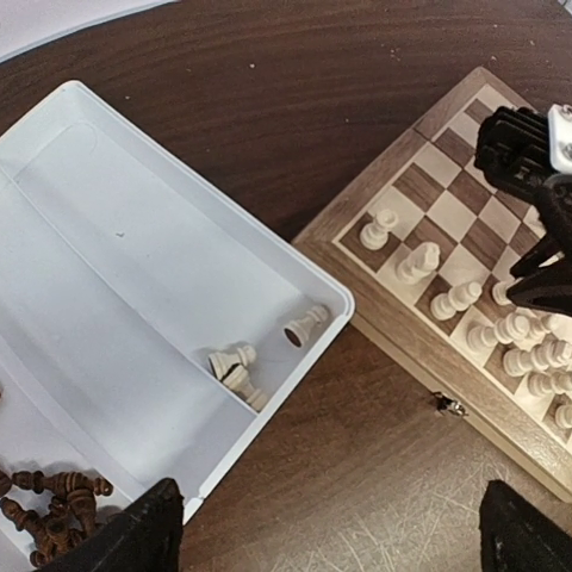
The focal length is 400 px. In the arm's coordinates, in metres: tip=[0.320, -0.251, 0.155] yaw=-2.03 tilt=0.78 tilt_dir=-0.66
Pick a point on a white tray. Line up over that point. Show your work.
White tray: at (97, 267)
Spot straight below the gripper: (287, 463)
Offset right in the picture ~ -0.131 m
Offset up in the picture ~ 0.114 m
Picture right, in the arm's axes = (cos(yaw), sin(yaw)) = (cos(-2.03), sin(-2.03)) = (-0.443, -0.896)
Picture up, in the arm's axes = (-sin(yaw), cos(yaw)) = (0.896, -0.443)
Move = offset right * picture right + offset up * picture up = -0.131 * (-0.443, -0.896) + 0.114 * (0.896, -0.443) = (0.160, 0.067) m
Goal = tip + move = (0.320, -0.251) + (0.160, 0.067) = (0.480, -0.184) m
Length of the move = sqrt(0.160**2 + 0.067**2) = 0.173 m
Lined up before moving (within 0.02 m)? 0.173 >= 0.02, so no
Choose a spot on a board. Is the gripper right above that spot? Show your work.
Board: at (426, 178)
Spot straight below the gripper: (287, 463)
Offset right in the picture ~ 0.089 m
Offset up in the picture ~ 0.191 m
Picture right, in the arm's axes = (cos(yaw), sin(yaw)) = (cos(-2.03), sin(-2.03)) = (-0.443, -0.896)
Picture up, in the arm's axes = (-sin(yaw), cos(yaw)) = (0.896, -0.443)
Move = offset right * picture right + offset up * picture up = 0.089 * (-0.443, -0.896) + 0.191 * (0.896, -0.443) = (0.132, -0.164) m
Goal = tip + move = (0.320, -0.251) + (0.132, -0.164) = (0.452, -0.415) m
Length of the move = sqrt(0.132**2 + (-0.164)**2) = 0.211 m
Lined up (within 0.02 m)? 0.211 >= 0.02, so no
